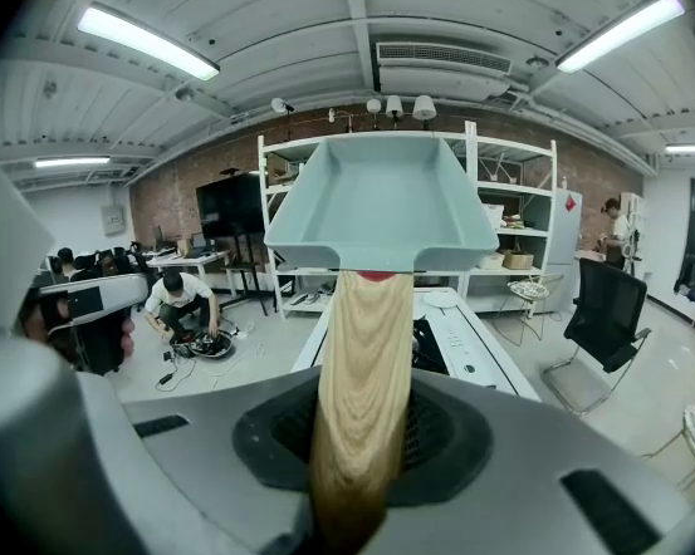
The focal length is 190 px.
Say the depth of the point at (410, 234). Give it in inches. The point at (410, 234) lies at roughly 5.8 in from the camera.
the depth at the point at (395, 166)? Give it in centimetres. In camera coordinates, the point at (395, 166) has a depth of 19.8 cm.
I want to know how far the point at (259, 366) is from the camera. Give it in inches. The point at (259, 366) is at a depth of 60.4 in.
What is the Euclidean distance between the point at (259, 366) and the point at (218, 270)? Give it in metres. The distance from the point at (259, 366) to the point at (218, 270) is 2.274 m.
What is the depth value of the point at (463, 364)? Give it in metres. The range from the camera to the point at (463, 364) is 0.327 m.
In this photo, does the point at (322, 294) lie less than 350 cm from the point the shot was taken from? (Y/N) Y
